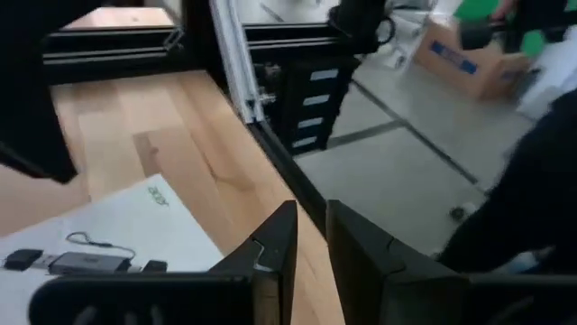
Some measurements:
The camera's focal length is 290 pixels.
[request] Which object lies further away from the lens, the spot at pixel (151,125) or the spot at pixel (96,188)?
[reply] spot at pixel (151,125)
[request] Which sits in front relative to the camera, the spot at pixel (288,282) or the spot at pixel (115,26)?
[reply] spot at pixel (288,282)
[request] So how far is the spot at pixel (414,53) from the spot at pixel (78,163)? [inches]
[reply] 99.3
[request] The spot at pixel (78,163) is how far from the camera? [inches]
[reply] 8.0
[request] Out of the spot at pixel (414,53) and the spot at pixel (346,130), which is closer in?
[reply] spot at pixel (346,130)
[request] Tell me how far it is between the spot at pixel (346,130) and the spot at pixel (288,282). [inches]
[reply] 55.2
